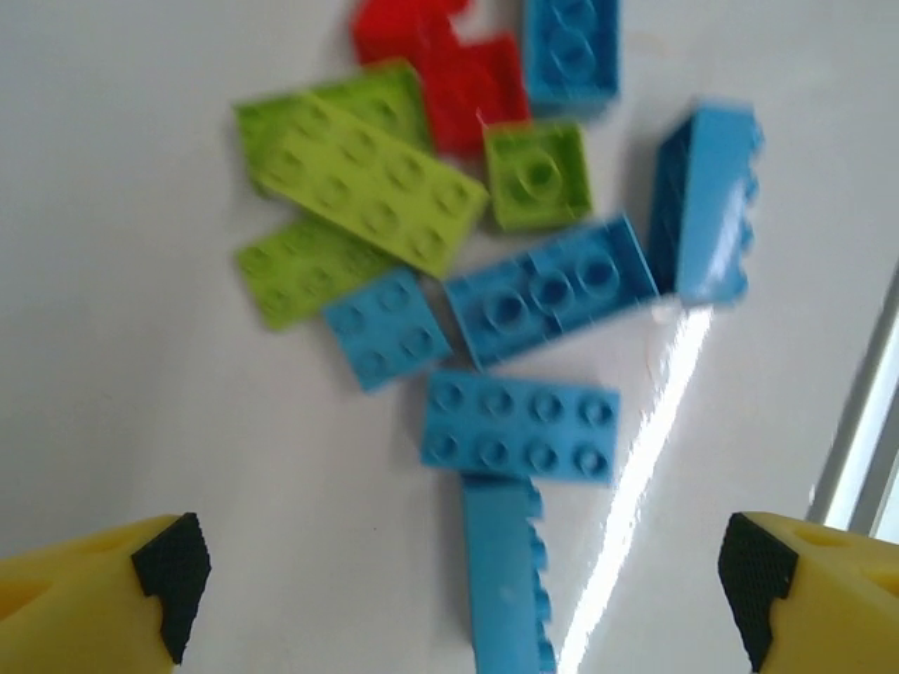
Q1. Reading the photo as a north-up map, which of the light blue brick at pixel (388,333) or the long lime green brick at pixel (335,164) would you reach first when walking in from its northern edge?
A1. The long lime green brick.

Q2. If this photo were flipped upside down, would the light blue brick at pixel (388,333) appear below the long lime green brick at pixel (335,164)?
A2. No.

